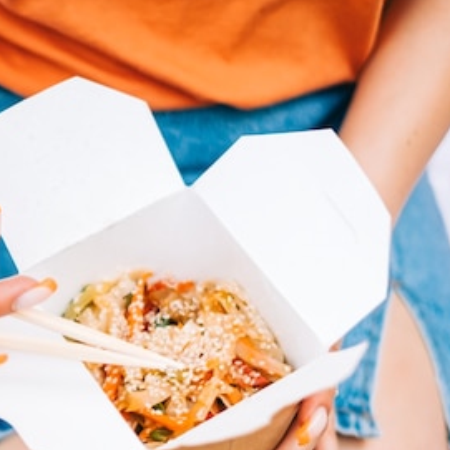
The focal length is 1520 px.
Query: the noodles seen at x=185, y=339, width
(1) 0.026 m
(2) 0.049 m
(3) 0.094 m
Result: (3) 0.094 m
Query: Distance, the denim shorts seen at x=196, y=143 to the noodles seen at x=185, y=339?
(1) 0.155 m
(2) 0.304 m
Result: (1) 0.155 m
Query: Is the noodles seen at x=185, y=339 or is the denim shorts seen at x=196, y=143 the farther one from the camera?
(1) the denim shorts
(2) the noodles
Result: (1) the denim shorts
